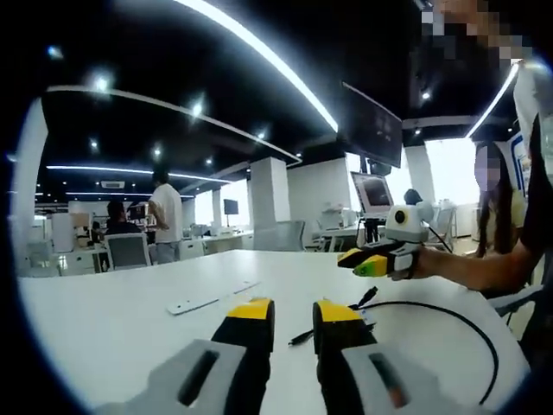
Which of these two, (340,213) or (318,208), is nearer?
(340,213)

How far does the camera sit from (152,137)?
264.8cm

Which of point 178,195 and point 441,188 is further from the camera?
point 441,188

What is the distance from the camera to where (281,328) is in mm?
258

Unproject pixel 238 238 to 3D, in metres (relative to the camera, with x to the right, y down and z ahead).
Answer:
(-0.864, 0.406, 2.936)

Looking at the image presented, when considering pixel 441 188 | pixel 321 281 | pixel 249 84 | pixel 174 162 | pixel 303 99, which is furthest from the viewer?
pixel 174 162

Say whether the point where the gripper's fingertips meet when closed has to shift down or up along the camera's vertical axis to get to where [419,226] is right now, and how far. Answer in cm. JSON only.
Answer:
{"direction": "up", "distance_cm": 2.9}

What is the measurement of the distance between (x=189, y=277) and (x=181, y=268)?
0.159 m

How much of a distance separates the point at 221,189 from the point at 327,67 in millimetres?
5030

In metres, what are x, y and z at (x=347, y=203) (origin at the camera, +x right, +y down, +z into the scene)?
(1.447, -0.258, 4.459)

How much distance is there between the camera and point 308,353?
18.8 centimetres

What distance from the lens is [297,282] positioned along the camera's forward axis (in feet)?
1.604

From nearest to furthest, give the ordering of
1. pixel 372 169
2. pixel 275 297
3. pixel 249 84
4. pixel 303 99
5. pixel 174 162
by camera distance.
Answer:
pixel 275 297 < pixel 372 169 < pixel 249 84 < pixel 303 99 < pixel 174 162

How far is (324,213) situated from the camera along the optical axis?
2404mm

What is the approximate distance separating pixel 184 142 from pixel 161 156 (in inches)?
35.71

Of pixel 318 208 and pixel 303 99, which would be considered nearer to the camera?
pixel 303 99

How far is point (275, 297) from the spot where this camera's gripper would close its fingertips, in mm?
301

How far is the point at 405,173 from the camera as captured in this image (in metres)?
3.704

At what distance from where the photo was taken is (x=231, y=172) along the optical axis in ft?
16.698

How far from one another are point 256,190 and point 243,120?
1905mm

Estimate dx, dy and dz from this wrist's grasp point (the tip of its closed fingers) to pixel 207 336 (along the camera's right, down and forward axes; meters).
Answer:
(-0.130, 0.146, 0.095)

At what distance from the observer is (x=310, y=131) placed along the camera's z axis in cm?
358.7

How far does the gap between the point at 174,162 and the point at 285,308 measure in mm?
4942

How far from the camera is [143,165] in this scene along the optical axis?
3.524 meters

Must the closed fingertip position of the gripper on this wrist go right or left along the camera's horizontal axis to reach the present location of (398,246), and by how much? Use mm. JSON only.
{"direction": "right", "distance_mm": 191}

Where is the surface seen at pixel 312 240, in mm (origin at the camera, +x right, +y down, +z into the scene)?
(489, 609, 4068)

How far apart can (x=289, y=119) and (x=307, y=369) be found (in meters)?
3.545
